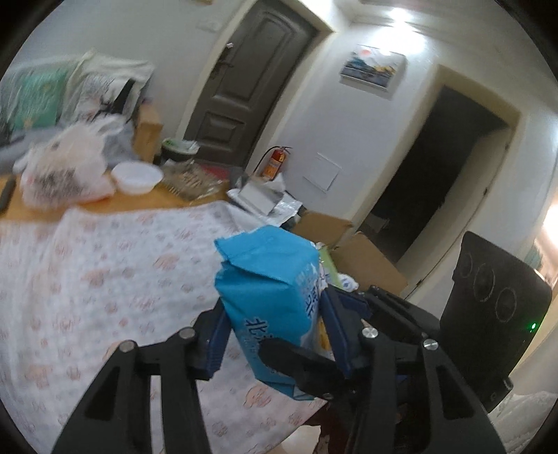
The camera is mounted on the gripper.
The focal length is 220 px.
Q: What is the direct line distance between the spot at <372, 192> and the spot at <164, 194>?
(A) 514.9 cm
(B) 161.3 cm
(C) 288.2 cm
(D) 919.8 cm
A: B
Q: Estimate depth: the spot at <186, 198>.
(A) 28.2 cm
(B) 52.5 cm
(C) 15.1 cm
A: B
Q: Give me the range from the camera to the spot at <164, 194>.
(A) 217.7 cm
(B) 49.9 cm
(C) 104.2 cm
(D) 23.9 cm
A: B
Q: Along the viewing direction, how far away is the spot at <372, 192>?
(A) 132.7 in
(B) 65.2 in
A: B
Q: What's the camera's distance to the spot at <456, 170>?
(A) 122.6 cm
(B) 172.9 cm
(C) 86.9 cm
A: B
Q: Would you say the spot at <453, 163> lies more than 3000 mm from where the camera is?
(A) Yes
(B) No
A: B
